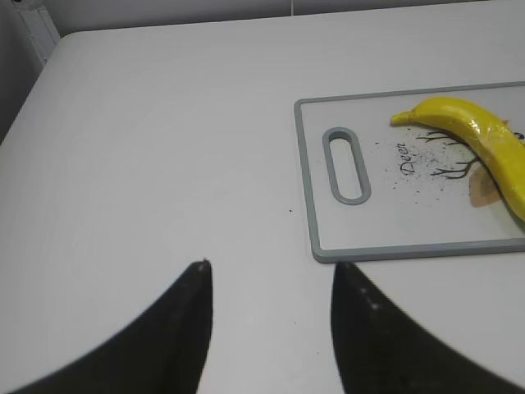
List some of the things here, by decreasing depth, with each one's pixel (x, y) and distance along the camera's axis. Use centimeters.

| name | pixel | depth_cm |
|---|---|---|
| white cutting board | [419, 203] | 39.4 |
| yellow banana | [504, 155] | 39.0 |

